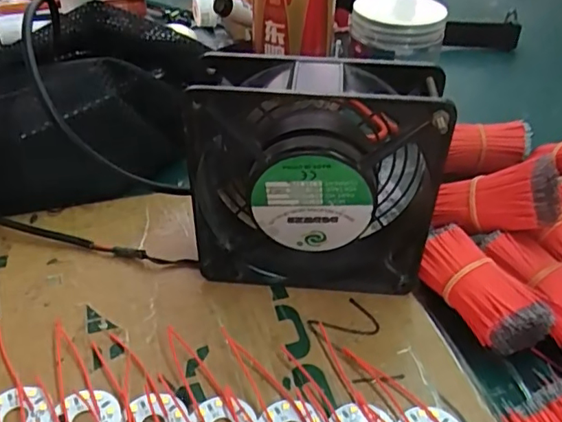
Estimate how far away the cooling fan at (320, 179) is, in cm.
28.3
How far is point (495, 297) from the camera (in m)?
0.267
